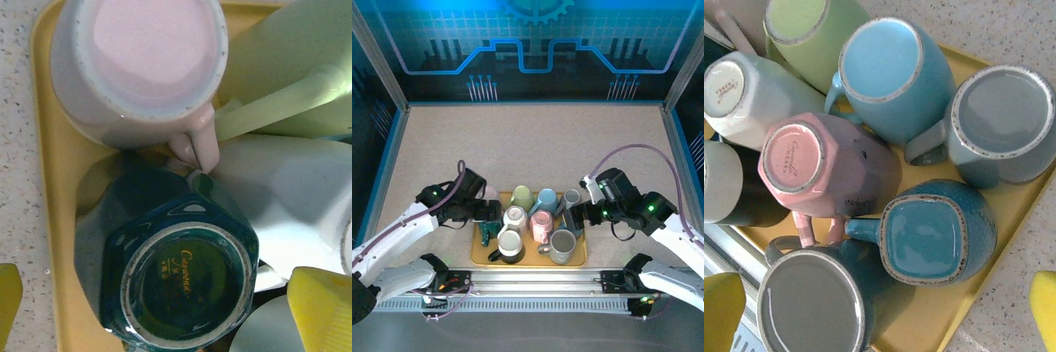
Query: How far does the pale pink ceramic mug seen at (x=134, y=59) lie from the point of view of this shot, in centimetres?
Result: approximately 9.1 centimetres
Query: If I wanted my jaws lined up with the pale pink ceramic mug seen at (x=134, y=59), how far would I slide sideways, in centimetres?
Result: left 0.6 centimetres
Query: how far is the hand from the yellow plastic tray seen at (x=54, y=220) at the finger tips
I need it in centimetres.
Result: approximately 11.9 centimetres
